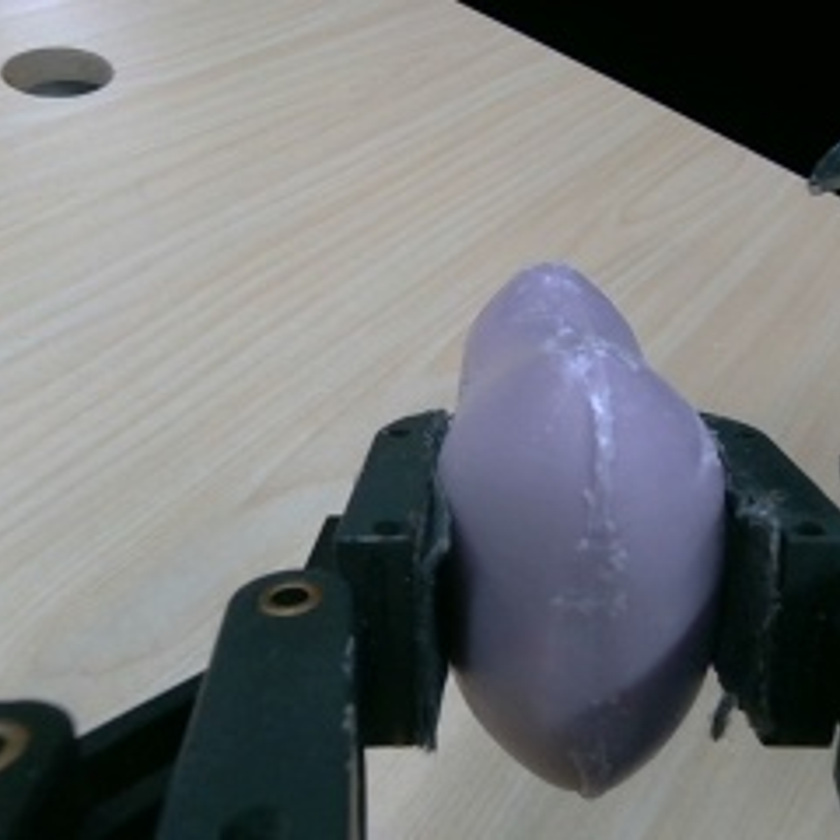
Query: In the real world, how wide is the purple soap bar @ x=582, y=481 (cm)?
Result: roughly 2.8 cm
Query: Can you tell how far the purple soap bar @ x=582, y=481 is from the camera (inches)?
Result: roughly 2.9 in
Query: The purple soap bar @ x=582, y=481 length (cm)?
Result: roughly 6.4 cm
